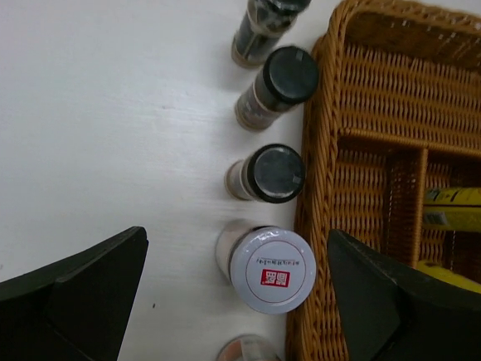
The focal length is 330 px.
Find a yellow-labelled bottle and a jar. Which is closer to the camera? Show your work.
Yellow-labelled bottle: at (480, 210), depth ≈ 26.7 cm
Jar: at (266, 261), depth ≈ 22.5 cm
Compare the depths: 22.5 < 26.7
Closer: jar
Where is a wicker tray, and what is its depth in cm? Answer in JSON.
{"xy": [412, 112], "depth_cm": 35.5}
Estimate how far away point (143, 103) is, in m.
0.298
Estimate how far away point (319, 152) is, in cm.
27.5
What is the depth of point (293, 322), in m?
0.312
